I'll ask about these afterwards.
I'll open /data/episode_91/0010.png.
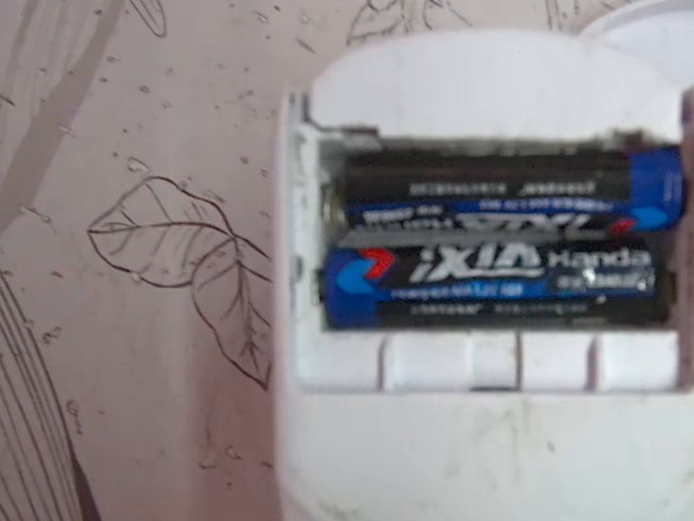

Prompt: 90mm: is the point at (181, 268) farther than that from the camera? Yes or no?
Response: Yes

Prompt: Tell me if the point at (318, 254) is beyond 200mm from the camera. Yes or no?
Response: No

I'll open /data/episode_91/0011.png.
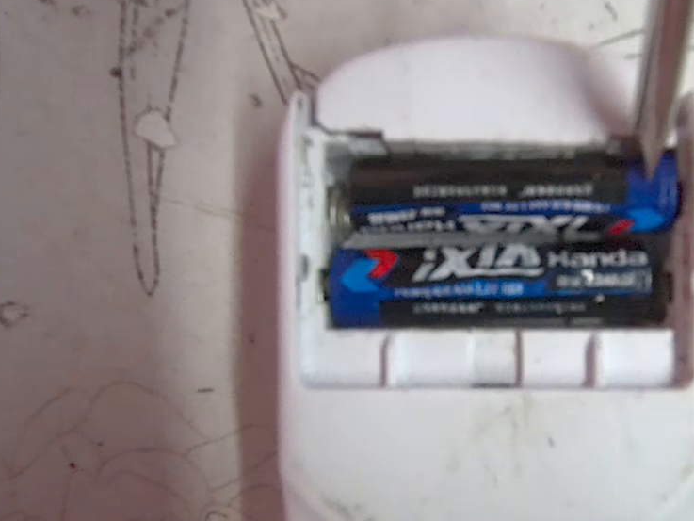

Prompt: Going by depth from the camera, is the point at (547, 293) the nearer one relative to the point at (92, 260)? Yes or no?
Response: Yes

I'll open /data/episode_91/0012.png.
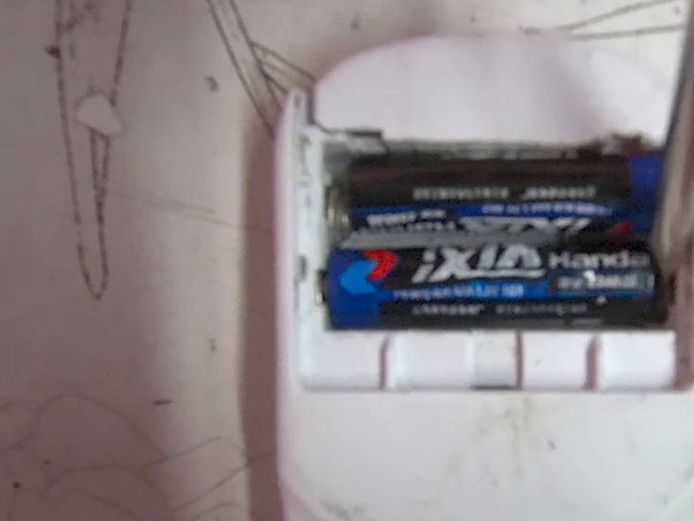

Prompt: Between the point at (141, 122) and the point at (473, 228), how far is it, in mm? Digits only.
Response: 50

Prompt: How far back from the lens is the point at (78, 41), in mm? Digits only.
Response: 100

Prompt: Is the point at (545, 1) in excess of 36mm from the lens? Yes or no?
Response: Yes

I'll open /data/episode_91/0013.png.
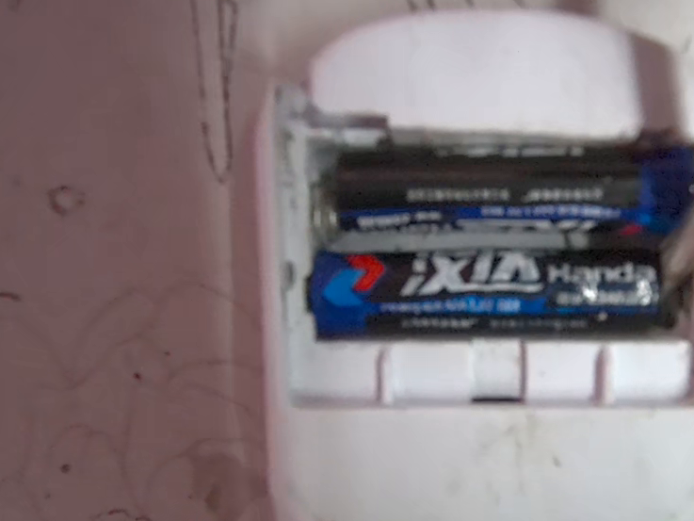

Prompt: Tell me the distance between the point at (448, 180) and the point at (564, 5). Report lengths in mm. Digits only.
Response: 28

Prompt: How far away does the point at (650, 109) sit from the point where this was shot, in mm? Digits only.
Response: 68

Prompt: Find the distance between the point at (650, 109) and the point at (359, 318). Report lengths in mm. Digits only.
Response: 41

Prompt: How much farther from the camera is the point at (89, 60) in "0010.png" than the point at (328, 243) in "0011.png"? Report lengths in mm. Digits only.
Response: 120

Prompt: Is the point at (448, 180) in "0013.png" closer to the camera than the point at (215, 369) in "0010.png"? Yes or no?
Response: Yes

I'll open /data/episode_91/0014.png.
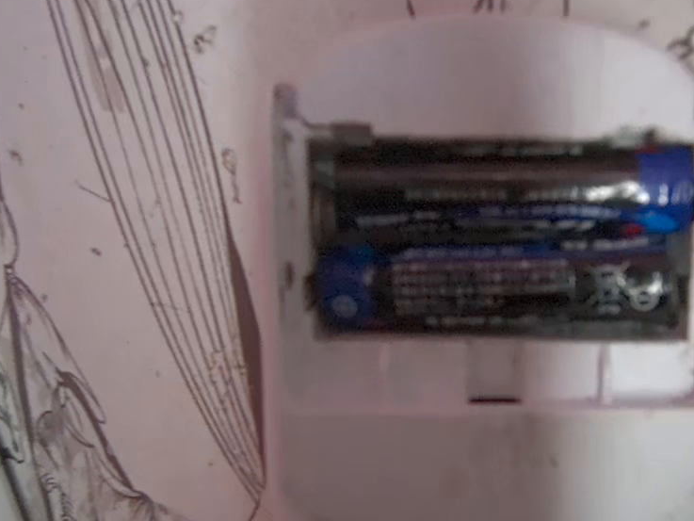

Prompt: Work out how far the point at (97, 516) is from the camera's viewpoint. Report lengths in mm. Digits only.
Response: 186

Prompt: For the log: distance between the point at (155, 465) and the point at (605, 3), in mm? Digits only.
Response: 140

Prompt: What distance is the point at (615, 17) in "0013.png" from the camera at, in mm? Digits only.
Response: 79

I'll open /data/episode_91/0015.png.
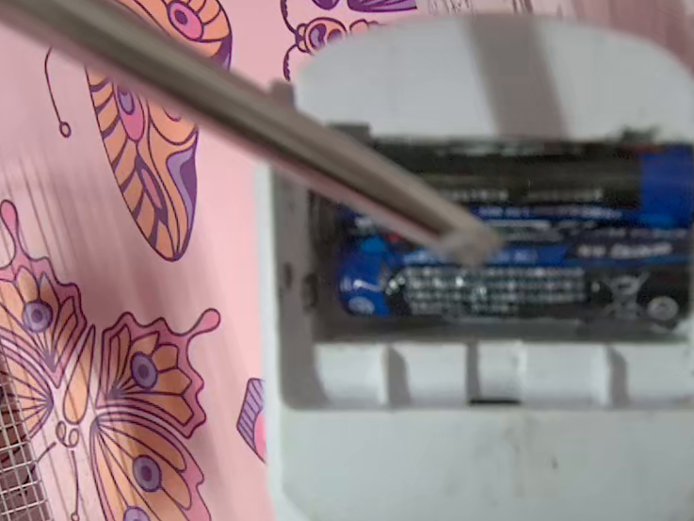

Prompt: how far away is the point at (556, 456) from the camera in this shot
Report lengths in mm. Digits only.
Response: 70

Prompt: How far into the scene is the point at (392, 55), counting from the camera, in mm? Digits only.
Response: 74

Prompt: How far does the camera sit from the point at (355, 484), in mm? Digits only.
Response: 76

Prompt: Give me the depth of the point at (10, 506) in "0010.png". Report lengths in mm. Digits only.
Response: 212

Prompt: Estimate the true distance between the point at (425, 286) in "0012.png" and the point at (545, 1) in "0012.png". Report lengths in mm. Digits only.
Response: 43

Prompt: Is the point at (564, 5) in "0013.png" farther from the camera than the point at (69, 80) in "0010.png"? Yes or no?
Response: No

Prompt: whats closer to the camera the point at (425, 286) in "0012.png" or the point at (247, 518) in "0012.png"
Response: point at (425, 286) in "0012.png"

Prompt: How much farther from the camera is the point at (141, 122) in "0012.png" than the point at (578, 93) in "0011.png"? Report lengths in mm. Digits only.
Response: 24

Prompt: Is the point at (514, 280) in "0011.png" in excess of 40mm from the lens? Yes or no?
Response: Yes

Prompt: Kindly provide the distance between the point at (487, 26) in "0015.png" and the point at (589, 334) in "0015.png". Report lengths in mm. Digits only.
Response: 36

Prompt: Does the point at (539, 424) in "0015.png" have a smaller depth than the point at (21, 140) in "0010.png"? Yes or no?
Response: Yes

